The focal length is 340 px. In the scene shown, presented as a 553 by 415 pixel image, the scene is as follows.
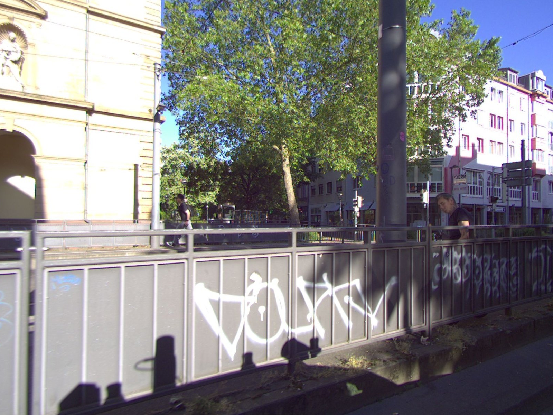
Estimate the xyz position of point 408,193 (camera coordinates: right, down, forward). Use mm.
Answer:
(12156, -1258, 31291)

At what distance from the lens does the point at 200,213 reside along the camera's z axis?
11.1 m

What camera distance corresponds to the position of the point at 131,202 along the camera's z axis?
1716 cm

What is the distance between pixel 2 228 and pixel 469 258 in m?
3.65

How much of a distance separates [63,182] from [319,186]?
124 feet

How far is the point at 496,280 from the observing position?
12.0ft

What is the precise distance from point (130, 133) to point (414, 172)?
80.1 feet

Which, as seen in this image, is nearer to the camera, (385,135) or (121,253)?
(385,135)

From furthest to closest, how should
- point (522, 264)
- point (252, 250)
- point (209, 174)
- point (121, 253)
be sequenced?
point (209, 174) → point (252, 250) → point (121, 253) → point (522, 264)

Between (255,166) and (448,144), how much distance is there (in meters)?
16.5

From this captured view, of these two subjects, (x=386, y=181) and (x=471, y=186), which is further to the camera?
(x=471, y=186)

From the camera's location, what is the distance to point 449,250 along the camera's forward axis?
3224 millimetres

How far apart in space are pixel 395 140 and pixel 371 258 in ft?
3.53

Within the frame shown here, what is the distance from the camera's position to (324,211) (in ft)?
158

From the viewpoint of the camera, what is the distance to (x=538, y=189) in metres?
41.1

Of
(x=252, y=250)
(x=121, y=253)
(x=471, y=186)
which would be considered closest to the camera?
(x=121, y=253)

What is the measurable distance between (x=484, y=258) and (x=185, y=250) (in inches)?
338

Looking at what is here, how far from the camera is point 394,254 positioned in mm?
2798

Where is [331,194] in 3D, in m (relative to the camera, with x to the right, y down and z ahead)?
(7.26, -1.60, 44.75)

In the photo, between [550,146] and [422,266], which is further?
[550,146]

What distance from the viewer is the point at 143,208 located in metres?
17.4

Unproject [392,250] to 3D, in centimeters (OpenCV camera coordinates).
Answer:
(95, 34, 279)

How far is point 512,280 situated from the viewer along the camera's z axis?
3.80 meters
